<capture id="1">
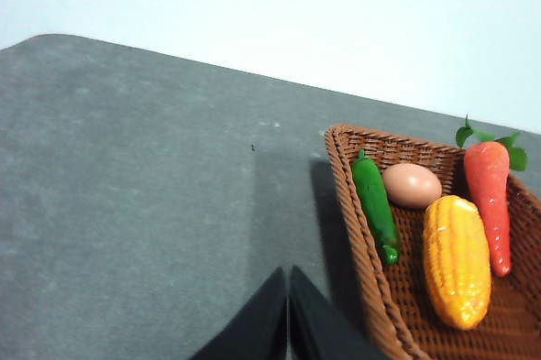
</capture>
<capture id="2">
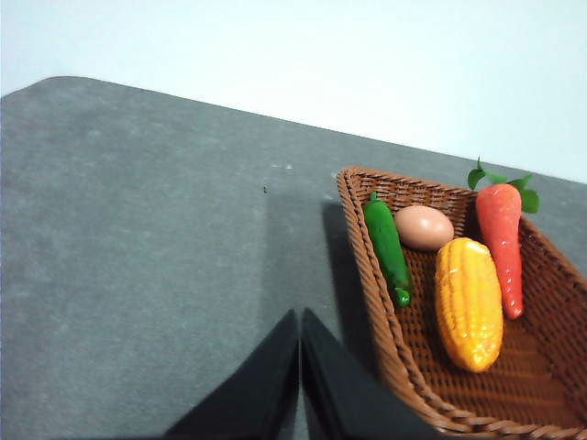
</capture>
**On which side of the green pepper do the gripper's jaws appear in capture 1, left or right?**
left

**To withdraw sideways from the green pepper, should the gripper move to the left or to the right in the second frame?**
left

